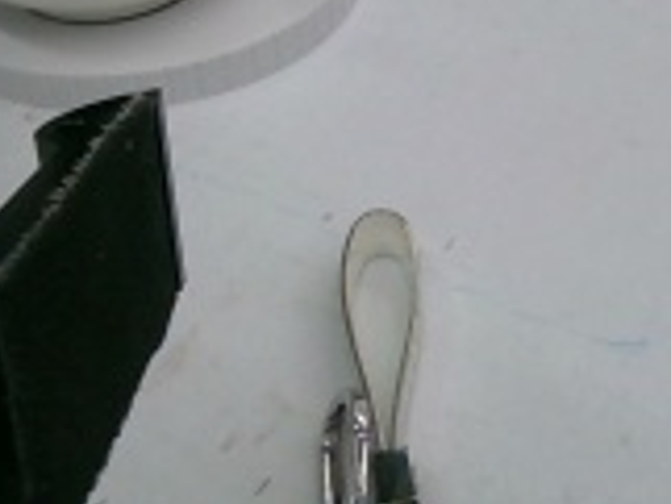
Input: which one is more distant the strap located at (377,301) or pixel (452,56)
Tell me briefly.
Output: Looks like pixel (452,56).
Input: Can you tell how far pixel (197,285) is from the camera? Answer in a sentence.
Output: It's 25.6 centimetres away.
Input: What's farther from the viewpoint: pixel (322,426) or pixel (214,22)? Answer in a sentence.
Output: That would be pixel (214,22).
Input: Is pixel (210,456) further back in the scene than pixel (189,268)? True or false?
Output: False
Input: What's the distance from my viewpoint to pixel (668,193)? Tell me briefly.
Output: Roughly 26.9 centimetres from the viewpoint.
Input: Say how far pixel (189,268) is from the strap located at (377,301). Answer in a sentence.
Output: I get 5.4 centimetres.
